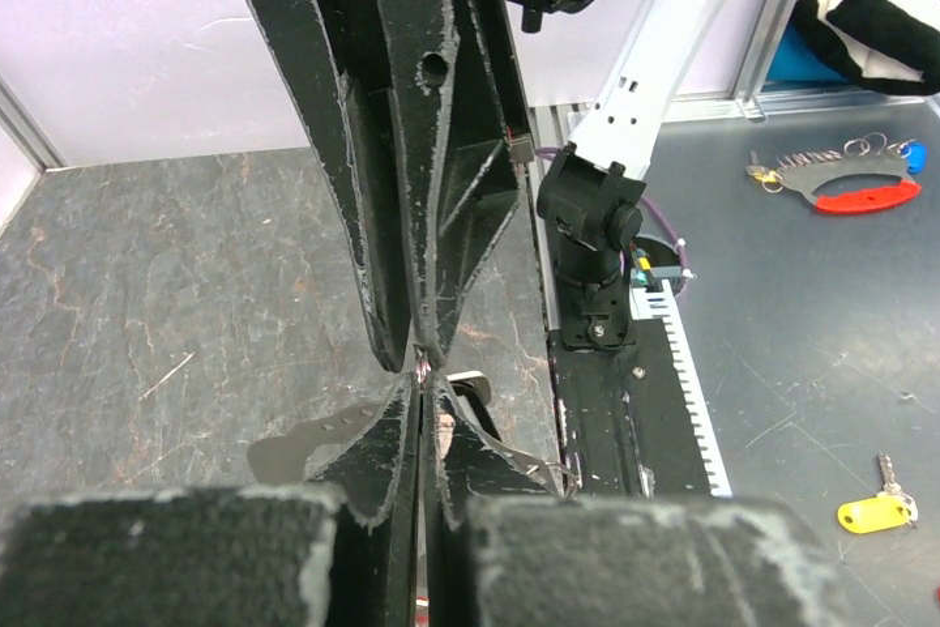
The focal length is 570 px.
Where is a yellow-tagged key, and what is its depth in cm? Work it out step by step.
Pixel: (871, 515)
Endpoints: (839, 523), (905, 506)
Size in the image = sqrt((905 - 839)**2 + (523 - 506)**2) = 68 px
Actual size ~ 5.1 cm
Distance = focal length * actual size / size in the image = 570 * 5.1 / 68 = 42.8 cm
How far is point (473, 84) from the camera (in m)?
0.172
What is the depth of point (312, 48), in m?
0.157
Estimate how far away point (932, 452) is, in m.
0.451
